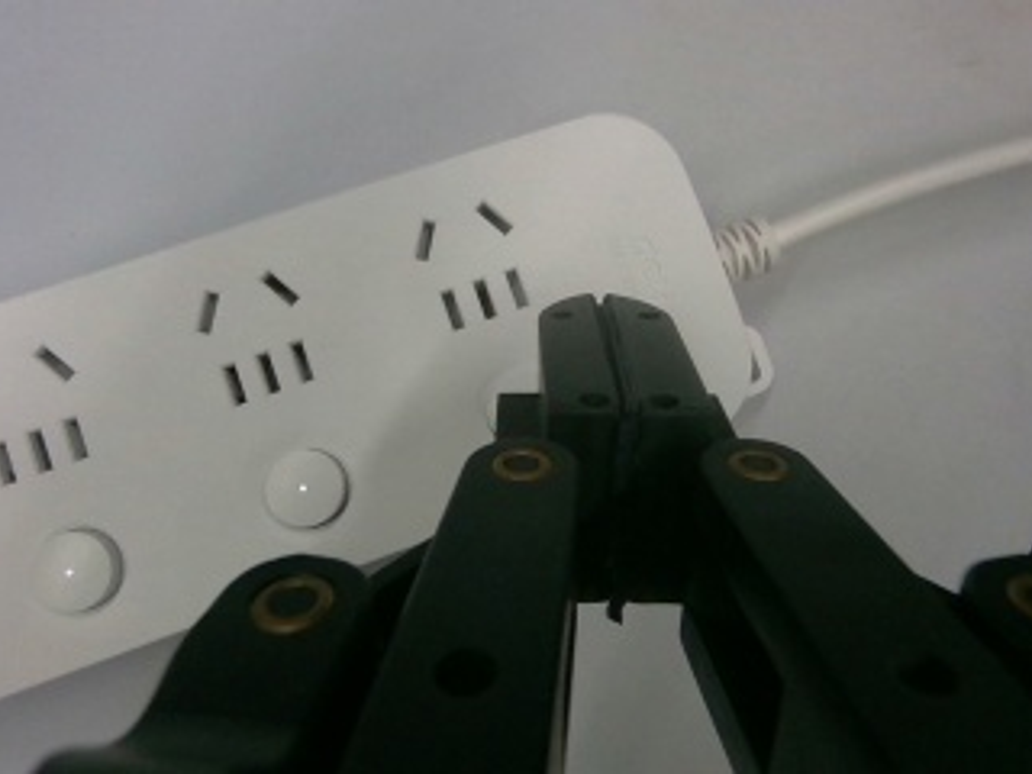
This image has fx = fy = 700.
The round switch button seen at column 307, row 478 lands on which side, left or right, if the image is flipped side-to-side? right
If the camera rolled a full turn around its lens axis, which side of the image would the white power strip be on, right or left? left
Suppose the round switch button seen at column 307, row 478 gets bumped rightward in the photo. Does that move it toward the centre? yes
